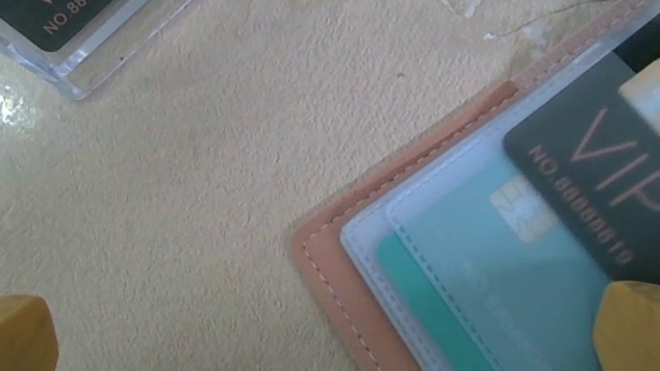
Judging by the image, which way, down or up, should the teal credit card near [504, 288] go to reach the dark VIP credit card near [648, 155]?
up
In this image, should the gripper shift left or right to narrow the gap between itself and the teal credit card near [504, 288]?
right
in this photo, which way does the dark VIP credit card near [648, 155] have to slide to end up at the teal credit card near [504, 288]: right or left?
left
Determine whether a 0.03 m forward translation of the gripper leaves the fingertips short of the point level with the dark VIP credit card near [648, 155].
no
